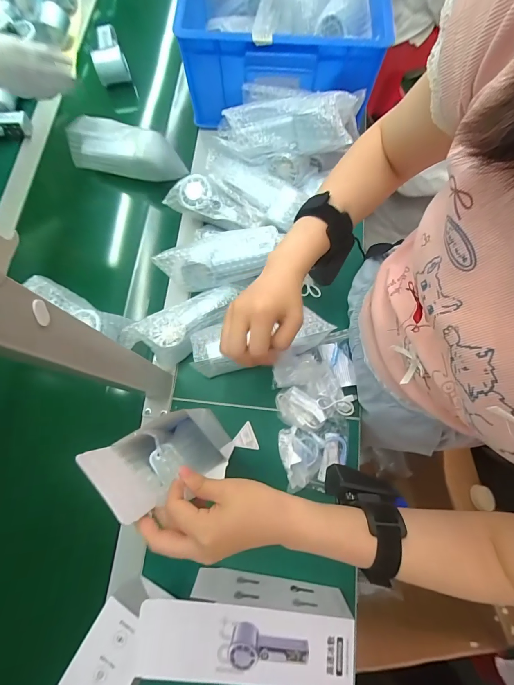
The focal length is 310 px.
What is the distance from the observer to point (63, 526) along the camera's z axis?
0.573m

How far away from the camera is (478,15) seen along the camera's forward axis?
0.177 meters

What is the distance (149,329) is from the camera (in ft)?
1.479

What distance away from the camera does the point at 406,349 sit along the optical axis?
31.7 centimetres

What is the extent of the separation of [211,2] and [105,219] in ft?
1.550

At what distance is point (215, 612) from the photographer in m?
0.361

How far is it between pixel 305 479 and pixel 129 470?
262 millimetres

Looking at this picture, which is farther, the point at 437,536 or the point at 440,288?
the point at 437,536

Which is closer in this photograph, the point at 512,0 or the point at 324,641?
the point at 512,0

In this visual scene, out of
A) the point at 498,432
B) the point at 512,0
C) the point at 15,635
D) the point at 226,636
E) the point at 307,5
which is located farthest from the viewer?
the point at 307,5

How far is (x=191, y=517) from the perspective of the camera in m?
0.243

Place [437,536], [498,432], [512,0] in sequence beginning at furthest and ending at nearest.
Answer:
[437,536] > [498,432] > [512,0]

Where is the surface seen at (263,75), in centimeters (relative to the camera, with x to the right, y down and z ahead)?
(1.1, -44.4, 51.6)

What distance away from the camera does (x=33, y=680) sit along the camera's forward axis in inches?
17.22

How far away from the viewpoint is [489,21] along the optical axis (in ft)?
0.550

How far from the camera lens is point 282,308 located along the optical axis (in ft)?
0.937

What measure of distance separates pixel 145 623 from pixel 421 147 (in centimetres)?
60.2

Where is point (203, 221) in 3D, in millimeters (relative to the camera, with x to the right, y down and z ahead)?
(-96, -219, 559)

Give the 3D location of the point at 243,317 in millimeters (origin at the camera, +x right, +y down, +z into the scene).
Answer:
(-12, -22, 277)

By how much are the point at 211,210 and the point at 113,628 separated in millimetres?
579

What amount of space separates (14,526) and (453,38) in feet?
2.744

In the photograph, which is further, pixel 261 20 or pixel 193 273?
pixel 261 20

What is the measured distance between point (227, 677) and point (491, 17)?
0.594 m
